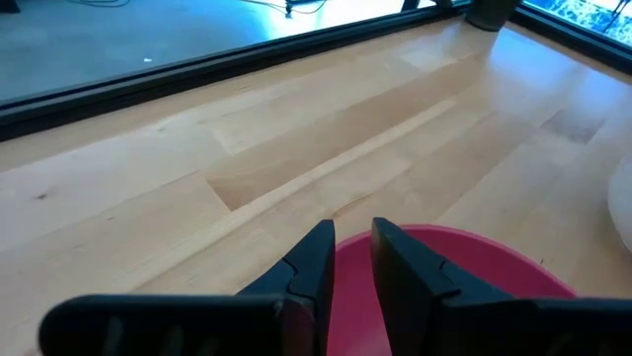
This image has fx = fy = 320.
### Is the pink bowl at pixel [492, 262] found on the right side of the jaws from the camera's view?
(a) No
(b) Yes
b

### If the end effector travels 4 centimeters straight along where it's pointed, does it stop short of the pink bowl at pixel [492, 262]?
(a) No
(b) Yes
a

